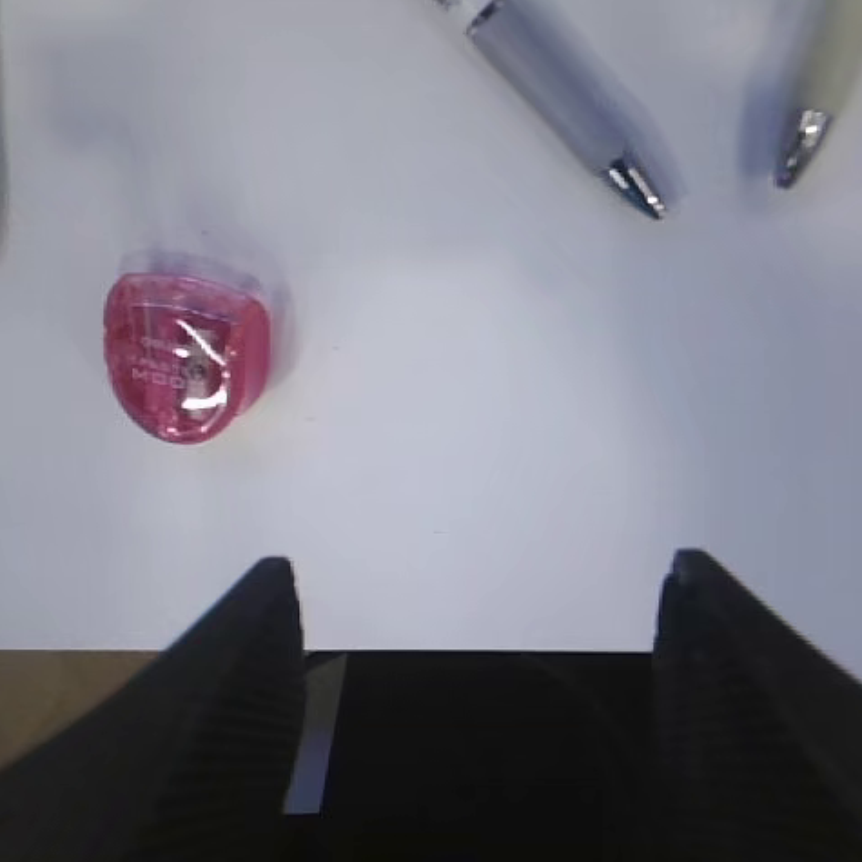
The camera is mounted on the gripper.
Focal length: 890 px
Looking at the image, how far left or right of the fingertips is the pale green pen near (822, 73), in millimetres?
Right 71 mm.

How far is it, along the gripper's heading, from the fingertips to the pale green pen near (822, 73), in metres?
0.086 m.

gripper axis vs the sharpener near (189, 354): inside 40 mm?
Nope.

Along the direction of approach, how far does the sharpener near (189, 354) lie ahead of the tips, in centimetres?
10.4 cm.

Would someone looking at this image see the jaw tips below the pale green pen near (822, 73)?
Yep.

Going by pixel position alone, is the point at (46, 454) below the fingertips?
Nope.

